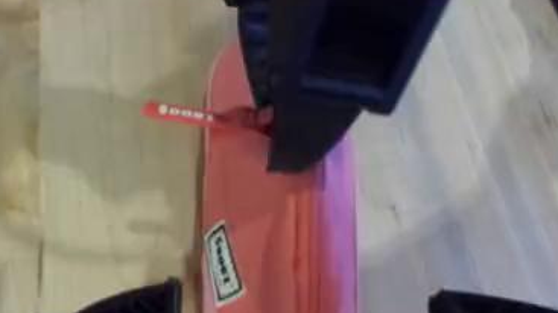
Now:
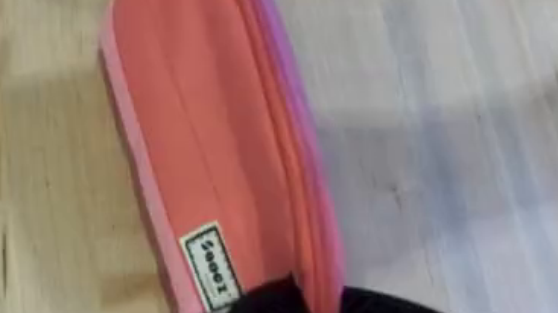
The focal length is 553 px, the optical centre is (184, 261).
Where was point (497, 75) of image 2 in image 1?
[486, 110]
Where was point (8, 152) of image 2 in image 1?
[46, 178]
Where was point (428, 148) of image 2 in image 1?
[423, 173]
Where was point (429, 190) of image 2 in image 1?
[426, 209]
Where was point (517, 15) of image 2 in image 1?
[502, 61]
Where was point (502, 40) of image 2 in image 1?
[488, 81]
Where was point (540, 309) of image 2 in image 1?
out of view
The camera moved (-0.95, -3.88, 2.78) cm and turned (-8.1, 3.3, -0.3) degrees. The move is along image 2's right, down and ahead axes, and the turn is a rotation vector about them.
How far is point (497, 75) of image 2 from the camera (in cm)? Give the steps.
In image 1: (486, 110)
Lens distortion: small
Without the rotation = (486, 110) rotated by (8.1, -3.3, 0.3) degrees = (460, 30)
Shift in y = 30 − 75 = -45 px
Pixels from centre = 30 − 261 = -231 px
Depth = (focal length × move down − pixels from centre × move ahead) / shift = (553 × (-3.88) − (-231) × 2.78) / (-45) = (-2145.64 − (-642.18)) / (-45) = -1503.46 / (-45) = 33.4 cm
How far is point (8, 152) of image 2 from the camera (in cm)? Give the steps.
In image 1: (46, 178)
Lens distortion: small
Without the rotation = (46, 178) rotated by (8.1, -3.3, 0.3) degrees = (7, 93)
Shift in y = 93 − 152 = -59 px
Pixels from centre = 93 − 261 = -168 px
Depth = (focal length × move down − pixels from centre × move ahead) / shift = (553 × (-3.88) − (-168) × 2.78) / (-59) = (-2145.64 − (-467.04)) / (-59) = -1678.6 / (-59) = 28.5 cm
